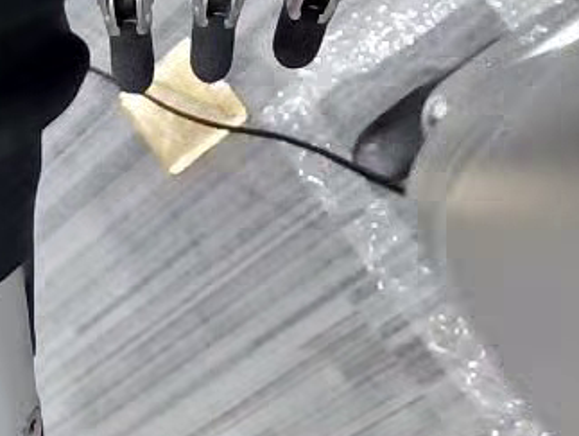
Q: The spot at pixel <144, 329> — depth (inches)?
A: about 26.5 in
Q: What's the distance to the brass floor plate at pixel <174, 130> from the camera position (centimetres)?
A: about 62.6 cm
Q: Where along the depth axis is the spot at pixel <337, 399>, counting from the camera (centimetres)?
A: about 65.3 cm
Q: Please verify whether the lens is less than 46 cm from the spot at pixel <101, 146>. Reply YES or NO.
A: NO
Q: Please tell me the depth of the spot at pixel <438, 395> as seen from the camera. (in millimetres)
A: about 638 mm
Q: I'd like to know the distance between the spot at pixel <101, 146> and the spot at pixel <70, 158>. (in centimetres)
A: about 4.6 cm
